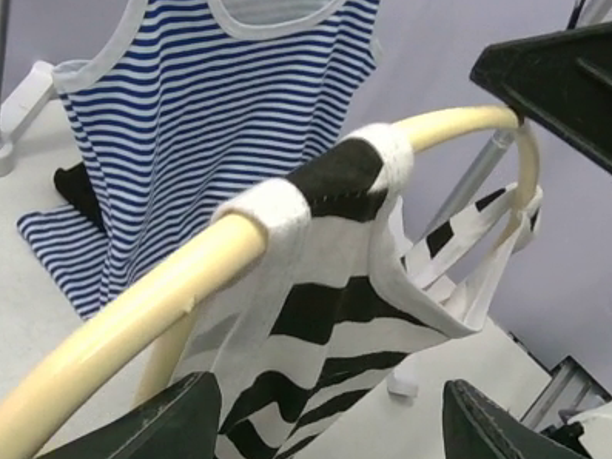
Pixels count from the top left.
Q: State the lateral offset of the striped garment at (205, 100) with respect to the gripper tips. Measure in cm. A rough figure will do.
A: left 12
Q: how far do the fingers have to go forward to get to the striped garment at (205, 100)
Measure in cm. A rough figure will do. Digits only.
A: 39
